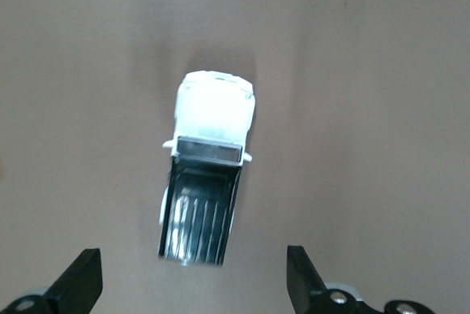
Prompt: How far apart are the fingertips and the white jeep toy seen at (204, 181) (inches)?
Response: 1.7 inches

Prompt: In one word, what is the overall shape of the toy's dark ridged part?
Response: Rectangular

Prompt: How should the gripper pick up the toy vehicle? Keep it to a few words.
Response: Gently, by its long sides

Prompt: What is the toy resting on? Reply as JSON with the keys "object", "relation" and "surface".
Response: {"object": "toy vehicle", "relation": "on", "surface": "plain greyish-brown surface"}

